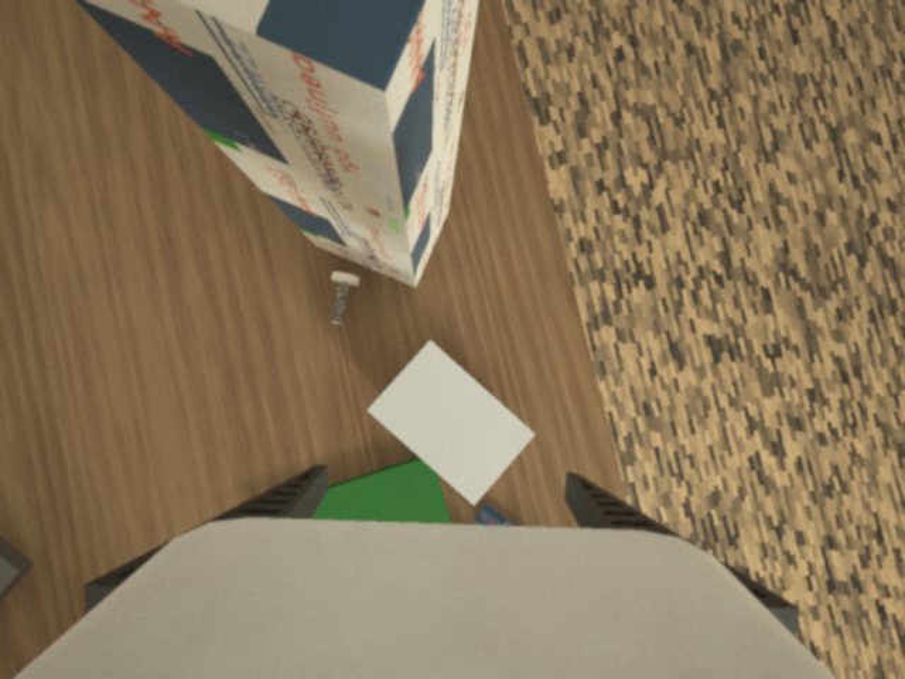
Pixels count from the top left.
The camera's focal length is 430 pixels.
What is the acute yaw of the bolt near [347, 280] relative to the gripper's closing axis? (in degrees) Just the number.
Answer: 82
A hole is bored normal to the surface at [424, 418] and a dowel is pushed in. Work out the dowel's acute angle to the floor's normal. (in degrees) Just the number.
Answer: 0
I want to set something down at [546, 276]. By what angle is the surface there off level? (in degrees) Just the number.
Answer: 0
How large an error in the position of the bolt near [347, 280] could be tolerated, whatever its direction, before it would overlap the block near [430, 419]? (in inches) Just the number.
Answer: 2.2
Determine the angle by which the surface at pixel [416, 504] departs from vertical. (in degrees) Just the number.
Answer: 90
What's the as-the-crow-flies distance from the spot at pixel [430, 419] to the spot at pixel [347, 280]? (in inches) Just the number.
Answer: 4.9
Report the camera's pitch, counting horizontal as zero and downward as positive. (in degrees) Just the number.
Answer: 86
